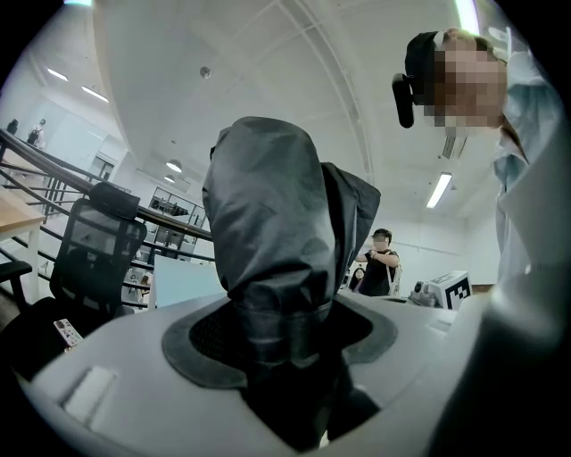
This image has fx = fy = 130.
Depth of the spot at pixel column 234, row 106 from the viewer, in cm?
227.2 cm
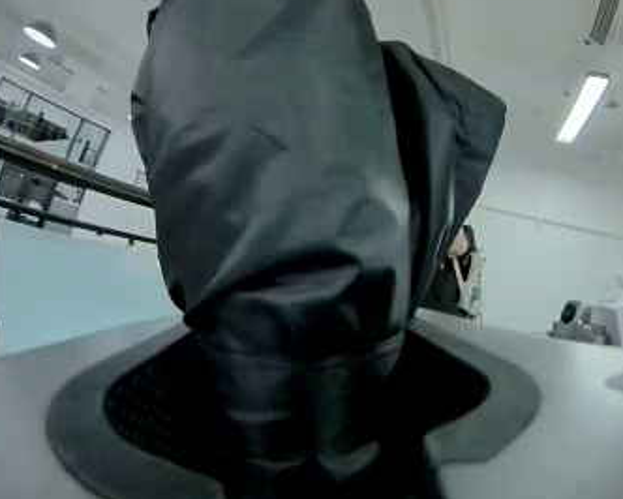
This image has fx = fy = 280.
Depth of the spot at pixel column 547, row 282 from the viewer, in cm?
330.8 cm
